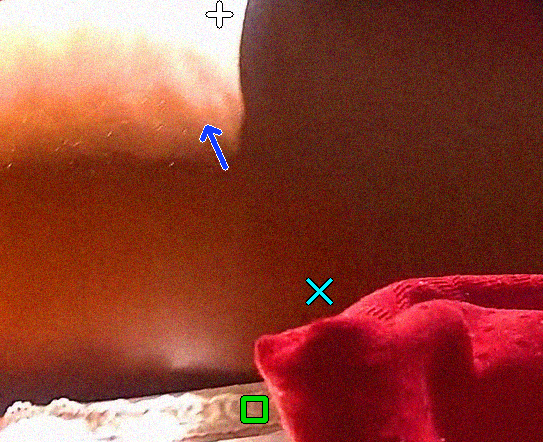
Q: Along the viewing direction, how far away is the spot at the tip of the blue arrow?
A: 35 centimeters
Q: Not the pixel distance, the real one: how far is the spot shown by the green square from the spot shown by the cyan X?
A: 8 centimeters
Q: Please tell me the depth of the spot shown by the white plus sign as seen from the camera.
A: 38 centimeters
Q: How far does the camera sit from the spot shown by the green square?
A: 34 centimeters
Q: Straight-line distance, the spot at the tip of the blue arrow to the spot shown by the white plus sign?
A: 9 centimeters
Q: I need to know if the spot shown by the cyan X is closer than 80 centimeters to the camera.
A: Yes
